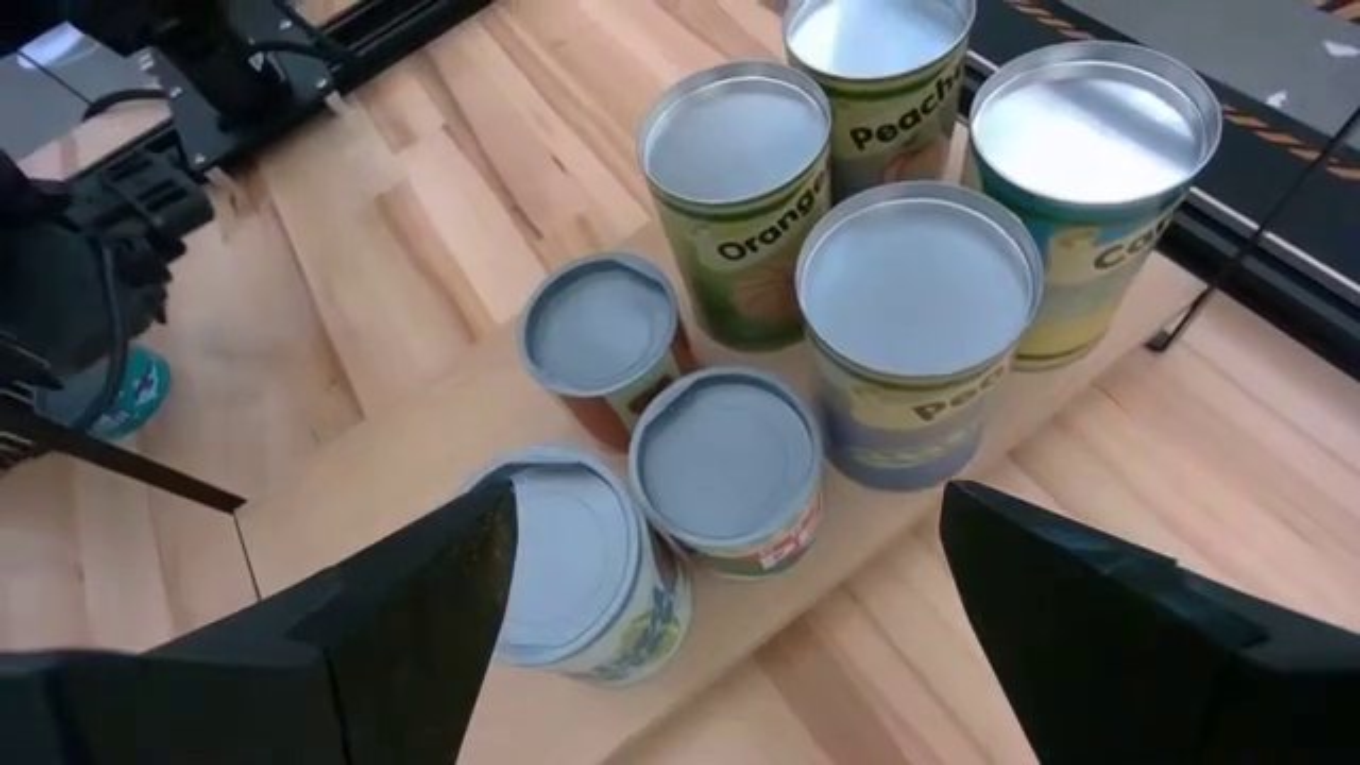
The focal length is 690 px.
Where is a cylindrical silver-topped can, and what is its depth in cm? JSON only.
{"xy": [1097, 120], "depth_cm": 21.2}
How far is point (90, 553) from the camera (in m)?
0.403
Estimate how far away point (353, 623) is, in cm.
6.2
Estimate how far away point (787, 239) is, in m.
0.249
